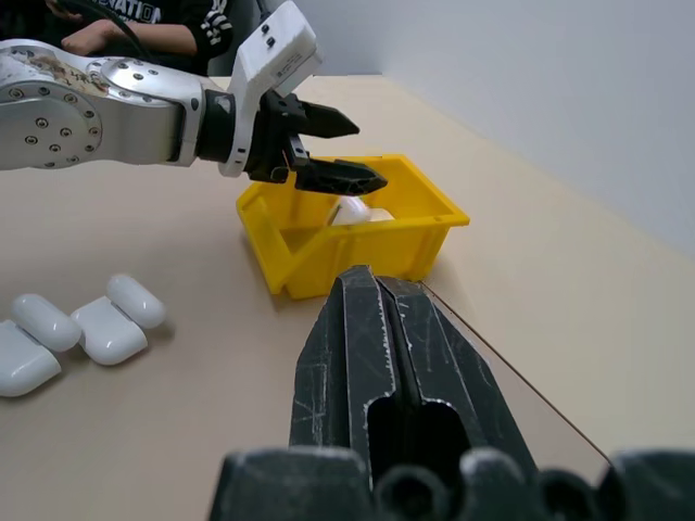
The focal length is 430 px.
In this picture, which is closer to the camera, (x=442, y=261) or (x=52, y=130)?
(x=52, y=130)

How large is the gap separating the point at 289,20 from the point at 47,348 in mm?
251

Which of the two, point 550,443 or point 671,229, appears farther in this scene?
point 671,229

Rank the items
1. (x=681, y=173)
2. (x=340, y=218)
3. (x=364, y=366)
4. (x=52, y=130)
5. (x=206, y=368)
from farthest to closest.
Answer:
(x=681, y=173)
(x=340, y=218)
(x=206, y=368)
(x=52, y=130)
(x=364, y=366)

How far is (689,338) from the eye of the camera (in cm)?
41.2

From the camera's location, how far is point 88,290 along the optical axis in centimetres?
31.8

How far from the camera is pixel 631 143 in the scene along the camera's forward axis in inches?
21.76

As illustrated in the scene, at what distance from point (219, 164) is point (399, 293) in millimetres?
263

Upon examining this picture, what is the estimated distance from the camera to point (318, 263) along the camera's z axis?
1.083 feet

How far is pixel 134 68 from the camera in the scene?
0.857 feet

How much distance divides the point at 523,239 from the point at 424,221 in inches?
8.08

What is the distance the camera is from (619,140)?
56.3cm

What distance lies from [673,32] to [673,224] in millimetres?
228

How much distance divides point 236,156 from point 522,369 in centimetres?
27.3

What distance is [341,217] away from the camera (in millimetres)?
402

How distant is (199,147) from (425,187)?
0.20m

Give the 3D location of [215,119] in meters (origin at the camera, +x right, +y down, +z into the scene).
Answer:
(-0.082, -0.090, 0.280)

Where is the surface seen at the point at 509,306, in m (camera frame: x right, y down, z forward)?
(0.157, 0.045, 0.397)

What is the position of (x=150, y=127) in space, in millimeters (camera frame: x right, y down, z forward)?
(-118, -81, 264)

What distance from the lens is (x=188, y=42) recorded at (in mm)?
1009

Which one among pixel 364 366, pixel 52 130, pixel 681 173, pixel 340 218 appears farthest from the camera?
pixel 681 173

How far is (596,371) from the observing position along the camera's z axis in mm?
354

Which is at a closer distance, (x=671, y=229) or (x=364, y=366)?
(x=364, y=366)
